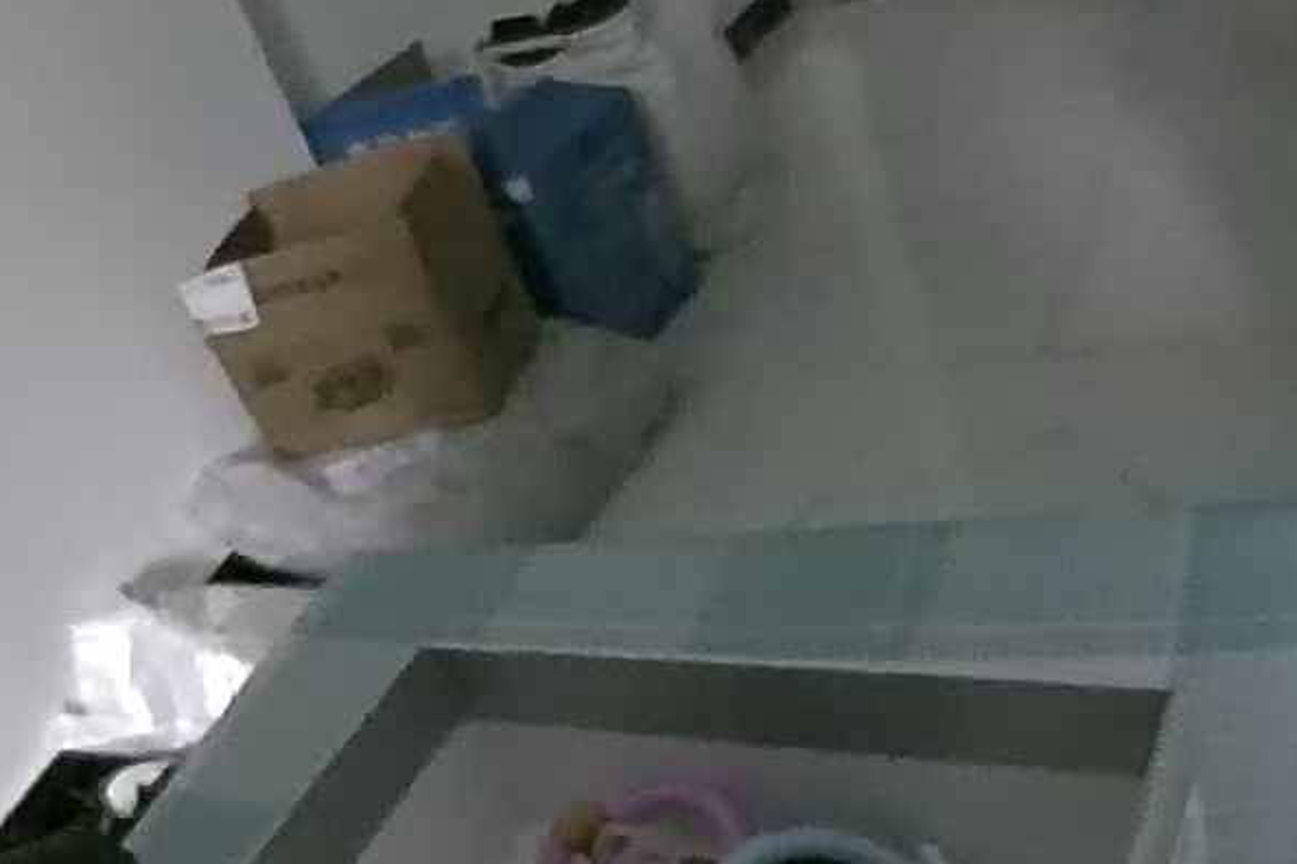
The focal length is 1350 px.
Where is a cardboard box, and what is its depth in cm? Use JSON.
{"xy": [359, 305], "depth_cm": 118.5}
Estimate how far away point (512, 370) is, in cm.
128.8
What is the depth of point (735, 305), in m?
1.558
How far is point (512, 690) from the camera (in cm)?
31.0
